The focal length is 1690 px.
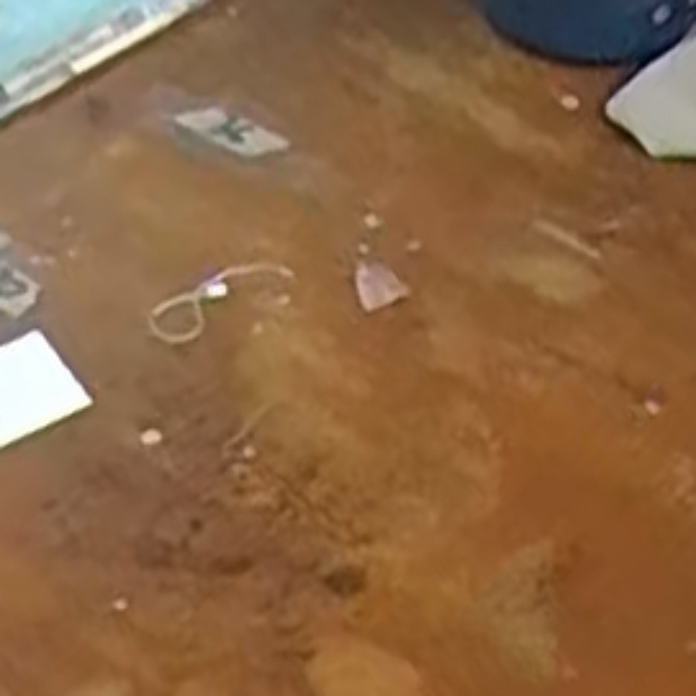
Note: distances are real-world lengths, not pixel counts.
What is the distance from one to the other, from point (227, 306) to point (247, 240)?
0.05m

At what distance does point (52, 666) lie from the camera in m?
0.73

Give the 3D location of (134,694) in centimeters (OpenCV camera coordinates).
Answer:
(-9.1, 14.9, 72.0)

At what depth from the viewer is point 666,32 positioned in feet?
3.20

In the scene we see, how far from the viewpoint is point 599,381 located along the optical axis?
0.83 metres

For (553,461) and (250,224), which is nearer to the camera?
(553,461)

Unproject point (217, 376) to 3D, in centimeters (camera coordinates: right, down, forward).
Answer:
(-6.6, 1.4, 84.4)

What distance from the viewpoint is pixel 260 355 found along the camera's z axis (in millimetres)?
852

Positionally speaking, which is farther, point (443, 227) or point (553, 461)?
point (443, 227)

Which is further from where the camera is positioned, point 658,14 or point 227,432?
point 658,14

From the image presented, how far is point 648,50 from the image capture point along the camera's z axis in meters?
0.98

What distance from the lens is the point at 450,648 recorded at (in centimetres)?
73.3

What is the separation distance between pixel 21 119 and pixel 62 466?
0.26 meters

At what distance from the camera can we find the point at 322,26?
1012 mm

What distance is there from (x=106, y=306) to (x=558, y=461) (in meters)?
0.25

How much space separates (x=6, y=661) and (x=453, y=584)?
0.658ft

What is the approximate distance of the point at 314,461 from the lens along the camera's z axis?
0.81 metres

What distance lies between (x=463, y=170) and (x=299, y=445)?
0.20m

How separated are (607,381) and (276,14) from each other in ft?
1.14

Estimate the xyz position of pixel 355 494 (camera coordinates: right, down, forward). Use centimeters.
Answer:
(0.4, 6.9, 79.6)

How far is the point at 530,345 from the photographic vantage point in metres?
0.85
